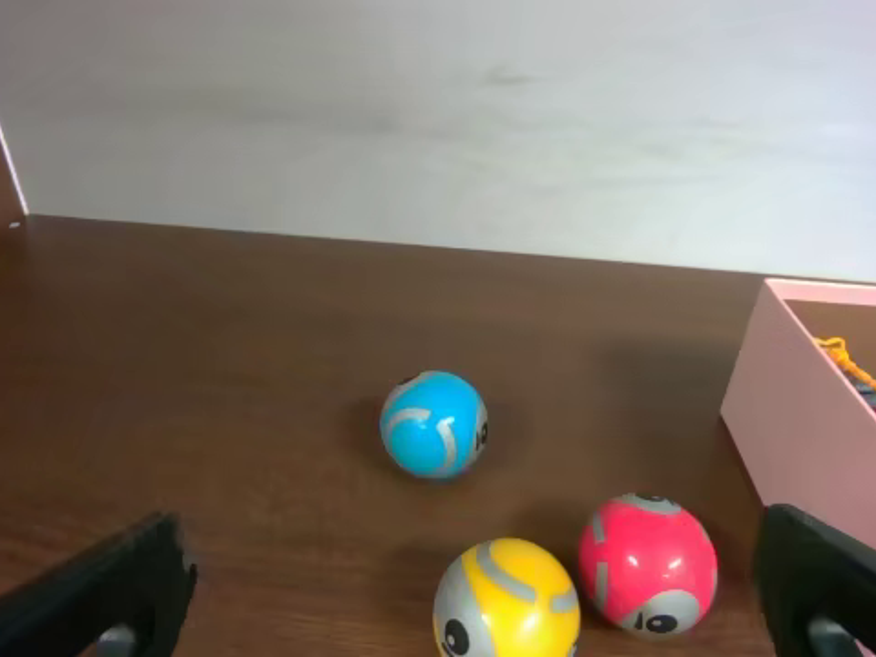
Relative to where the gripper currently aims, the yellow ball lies 1.1 cm right and 11.8 cm down.
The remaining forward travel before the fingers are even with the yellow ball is 7.9 cm.
